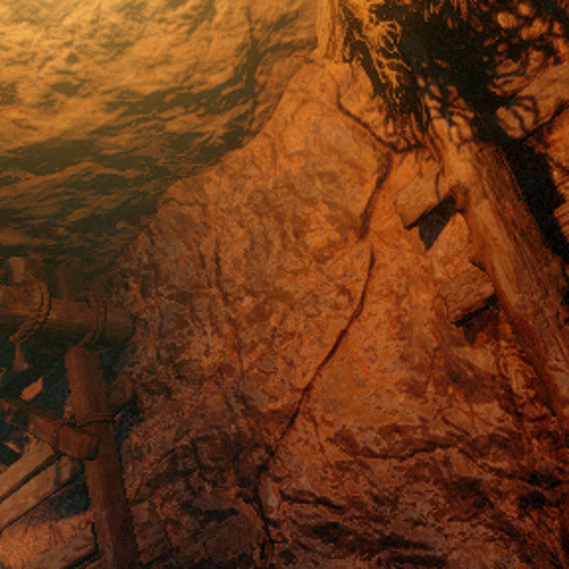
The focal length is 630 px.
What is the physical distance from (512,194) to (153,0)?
2.48 meters

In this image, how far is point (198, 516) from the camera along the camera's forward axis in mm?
4907

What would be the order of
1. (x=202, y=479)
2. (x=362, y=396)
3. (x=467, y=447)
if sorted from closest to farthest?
(x=467, y=447), (x=362, y=396), (x=202, y=479)

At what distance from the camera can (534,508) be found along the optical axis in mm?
3141

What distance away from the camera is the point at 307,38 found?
4.58 metres

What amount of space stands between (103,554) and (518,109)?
163 inches

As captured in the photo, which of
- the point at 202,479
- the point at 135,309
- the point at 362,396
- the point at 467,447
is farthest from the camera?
the point at 135,309

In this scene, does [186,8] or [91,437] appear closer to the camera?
[186,8]

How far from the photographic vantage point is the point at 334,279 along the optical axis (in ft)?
15.0

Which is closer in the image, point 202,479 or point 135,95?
point 135,95

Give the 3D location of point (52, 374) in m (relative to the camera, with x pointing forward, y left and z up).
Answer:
(7.00, 2.33, -0.98)

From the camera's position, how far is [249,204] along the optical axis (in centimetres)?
519

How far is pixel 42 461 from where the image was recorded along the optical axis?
6090mm

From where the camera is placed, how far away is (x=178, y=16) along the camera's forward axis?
4252 mm

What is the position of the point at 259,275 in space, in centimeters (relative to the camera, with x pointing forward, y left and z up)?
(498, 15, 4)

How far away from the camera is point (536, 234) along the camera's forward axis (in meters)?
2.92

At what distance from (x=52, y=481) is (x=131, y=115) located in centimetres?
330

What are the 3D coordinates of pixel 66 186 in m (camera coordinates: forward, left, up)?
(5.28, 1.59, 0.70)

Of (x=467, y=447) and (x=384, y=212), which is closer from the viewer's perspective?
(x=467, y=447)

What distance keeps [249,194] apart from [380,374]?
1919mm

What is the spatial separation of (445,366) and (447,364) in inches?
1.1

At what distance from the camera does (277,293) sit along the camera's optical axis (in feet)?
15.8

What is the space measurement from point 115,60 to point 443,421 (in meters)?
3.07
